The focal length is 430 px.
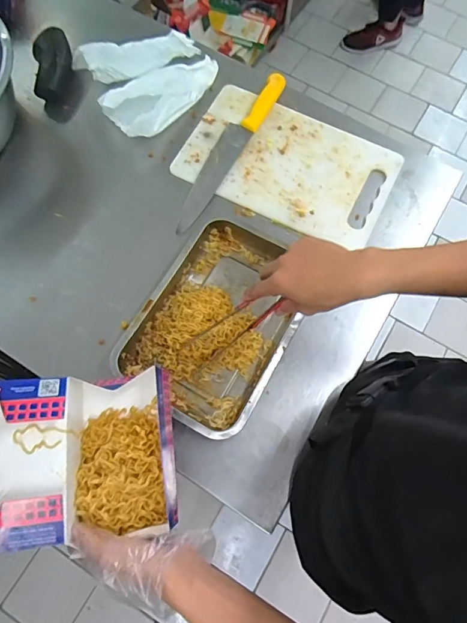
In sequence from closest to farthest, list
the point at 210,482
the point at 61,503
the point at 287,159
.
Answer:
the point at 61,503
the point at 210,482
the point at 287,159

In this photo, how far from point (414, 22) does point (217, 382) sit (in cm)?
235.4

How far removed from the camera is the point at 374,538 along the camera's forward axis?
366 millimetres

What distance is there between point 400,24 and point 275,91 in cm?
175.4

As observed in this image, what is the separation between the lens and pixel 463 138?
6.336ft

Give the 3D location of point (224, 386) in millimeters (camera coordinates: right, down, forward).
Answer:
(-13, 112, 647)

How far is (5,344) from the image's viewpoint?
669mm

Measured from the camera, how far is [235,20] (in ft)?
6.04

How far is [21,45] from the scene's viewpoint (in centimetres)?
89.5

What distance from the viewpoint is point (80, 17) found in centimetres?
95.4

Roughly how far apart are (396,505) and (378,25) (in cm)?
240.6

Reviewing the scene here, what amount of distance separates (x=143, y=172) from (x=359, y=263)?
47.5 cm

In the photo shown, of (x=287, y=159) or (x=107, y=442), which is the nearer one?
(x=107, y=442)

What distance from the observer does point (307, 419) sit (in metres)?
0.64

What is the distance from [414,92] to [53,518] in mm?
2265

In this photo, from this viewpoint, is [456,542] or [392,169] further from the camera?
[392,169]

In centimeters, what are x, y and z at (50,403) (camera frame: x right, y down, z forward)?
(-20.4, 10.2, 48.1)

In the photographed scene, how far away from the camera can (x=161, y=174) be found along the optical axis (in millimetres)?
780

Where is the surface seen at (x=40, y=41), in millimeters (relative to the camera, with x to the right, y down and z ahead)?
(-372, -521, 830)

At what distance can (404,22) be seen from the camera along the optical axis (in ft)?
6.96

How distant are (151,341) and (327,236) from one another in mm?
343

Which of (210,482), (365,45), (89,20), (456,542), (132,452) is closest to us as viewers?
(456,542)

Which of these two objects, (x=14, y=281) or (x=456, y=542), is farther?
(x=14, y=281)
